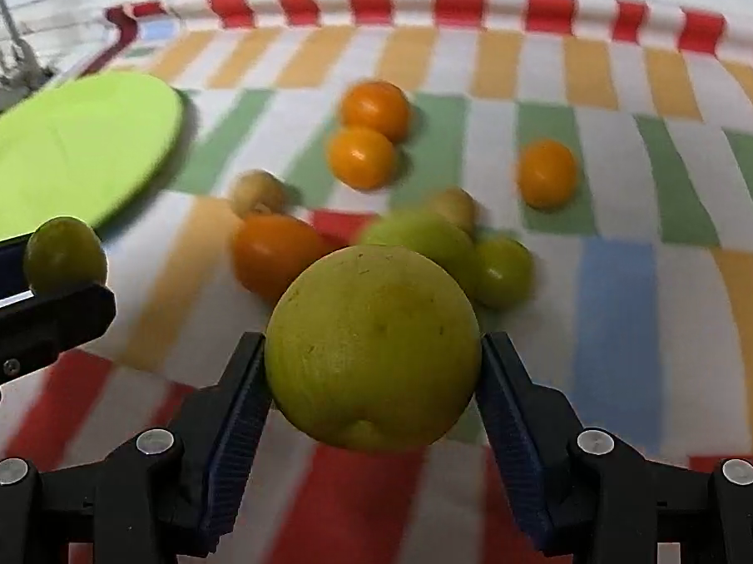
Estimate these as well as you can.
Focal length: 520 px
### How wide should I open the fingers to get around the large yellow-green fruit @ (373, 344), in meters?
About 0.045 meters

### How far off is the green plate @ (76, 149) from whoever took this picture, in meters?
About 0.326 meters

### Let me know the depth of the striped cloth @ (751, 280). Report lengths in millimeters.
About 201 millimeters

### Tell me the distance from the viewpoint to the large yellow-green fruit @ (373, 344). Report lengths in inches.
About 3.7 inches

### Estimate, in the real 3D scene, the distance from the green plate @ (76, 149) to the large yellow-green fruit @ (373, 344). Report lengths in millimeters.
About 322 millimeters

